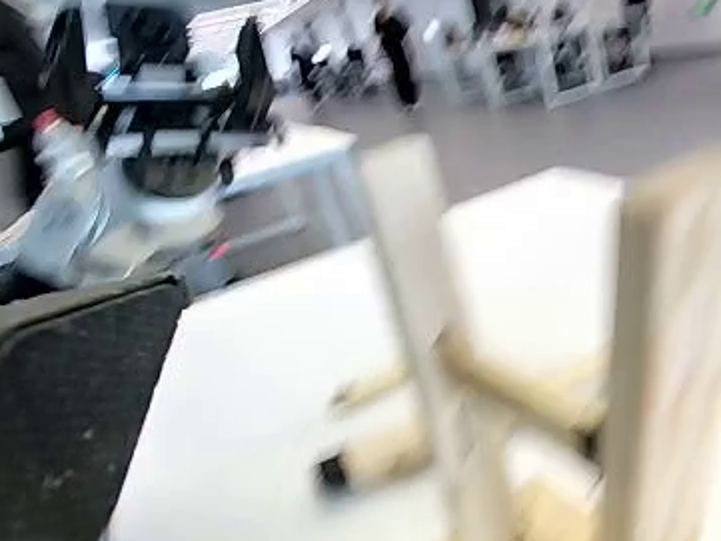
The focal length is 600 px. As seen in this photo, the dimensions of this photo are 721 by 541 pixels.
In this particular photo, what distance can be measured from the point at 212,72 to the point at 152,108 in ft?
0.14

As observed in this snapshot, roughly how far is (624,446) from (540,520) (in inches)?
7.43

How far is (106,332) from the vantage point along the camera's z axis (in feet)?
0.28

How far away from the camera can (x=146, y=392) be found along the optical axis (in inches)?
3.68

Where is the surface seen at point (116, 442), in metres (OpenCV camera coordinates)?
(-0.031, 0.022, 0.086)

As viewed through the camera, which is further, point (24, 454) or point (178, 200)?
point (178, 200)

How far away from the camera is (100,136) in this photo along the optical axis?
0.34 meters

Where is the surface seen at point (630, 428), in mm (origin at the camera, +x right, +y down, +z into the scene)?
(71, 42, 152)

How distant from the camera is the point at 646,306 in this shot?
134mm

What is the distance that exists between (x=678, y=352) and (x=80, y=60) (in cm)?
30.5

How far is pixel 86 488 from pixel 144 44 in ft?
0.98

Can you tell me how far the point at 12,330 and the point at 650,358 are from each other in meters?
0.13

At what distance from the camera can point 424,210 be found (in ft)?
0.83

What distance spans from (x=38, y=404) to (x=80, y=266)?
0.35m

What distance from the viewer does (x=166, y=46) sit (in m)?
0.33

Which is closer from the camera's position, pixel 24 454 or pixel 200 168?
pixel 24 454

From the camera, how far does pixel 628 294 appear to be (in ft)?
0.44

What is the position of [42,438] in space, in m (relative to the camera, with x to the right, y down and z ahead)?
(-0.034, 0.018, 0.074)

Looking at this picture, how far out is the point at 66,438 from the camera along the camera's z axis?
77 millimetres

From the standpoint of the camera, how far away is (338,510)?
41.4 centimetres
